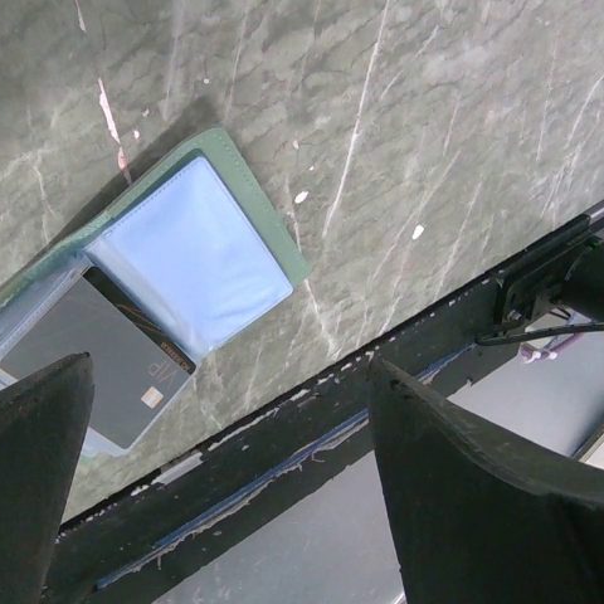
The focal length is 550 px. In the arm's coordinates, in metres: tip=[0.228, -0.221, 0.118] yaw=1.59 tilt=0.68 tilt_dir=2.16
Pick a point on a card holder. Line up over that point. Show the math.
Card holder: pixel (272, 239)
Spot straight below the gripper: (100, 242)
Gap right in the picture: about 0.082 m
Gap up in the picture: about -0.017 m
Picture right, in the arm's axes = (cos(yaw), sin(yaw)) = (cos(1.59), sin(1.59)) = (-0.019, 1.000)
Picture up, in the arm's axes = (-sin(yaw), cos(yaw)) = (-1.000, -0.019)
Move = gap right * picture right + gap up * picture up = 0.082 * (-0.019, 1.000) + (-0.017) * (-1.000, -0.019) = (0.015, 0.082) m
New position = tip + move = (0.228, -0.221) + (0.015, 0.082) = (0.243, -0.139) m
Distance to move = sqrt(0.015^2 + 0.082^2) = 0.083 m
Lined up already (within 0.02 m)? 0.083 >= 0.02, so no
